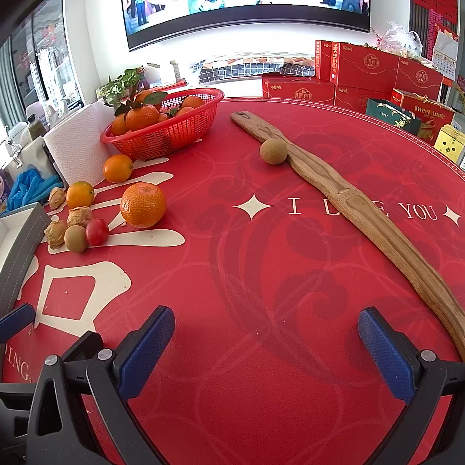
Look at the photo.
Question: Which side of the red tomato @ 97,230, left or right, should a spoon go if it must sit between the red tomato @ 97,230 and the long wooden back scratcher @ 395,239 in the picture?
Answer: right

Question: In the camera image, is it false that the long wooden back scratcher @ 395,239 isn't on the red tomato @ 97,230's left?
Answer: no

